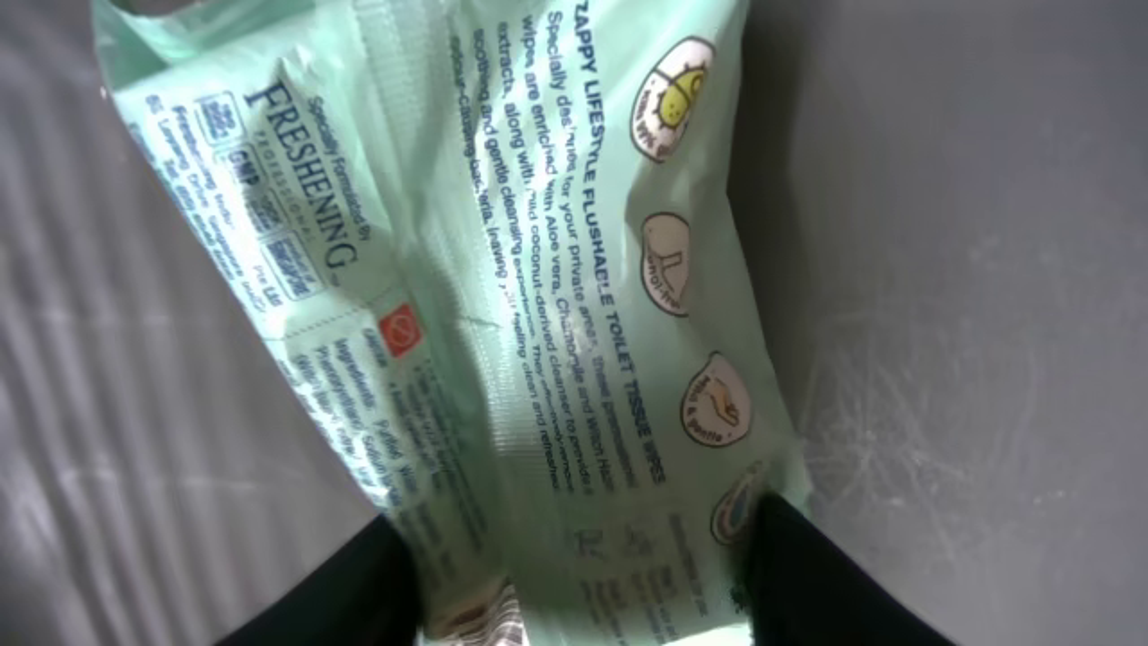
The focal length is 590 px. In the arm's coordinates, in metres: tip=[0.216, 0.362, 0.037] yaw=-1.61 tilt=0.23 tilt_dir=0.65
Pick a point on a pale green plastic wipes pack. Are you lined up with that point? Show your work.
Pale green plastic wipes pack: pixel (440, 162)
Where the gripper would land: (570, 531)
Error right in the picture ~ -0.015 m
Error up in the picture ~ 0.058 m
Picture right, in the arm's axes = (cos(yaw), sin(yaw)) = (cos(-1.61), sin(-1.61)) = (-0.039, -0.999)
Picture up, in the arm's axes = (-sin(yaw), cos(yaw)) = (0.999, -0.039)
Move = error right * picture right + error up * picture up = -0.015 * (-0.039, -0.999) + 0.058 * (0.999, -0.039) = (0.059, 0.013) m
New position = tip + move = (0.216, 0.362) + (0.059, 0.013) = (0.275, 0.375) m
Length of the move = sqrt(0.059**2 + 0.013**2) = 0.060 m
Lined up (within 0.02 m)? 0.060 >= 0.02, so no
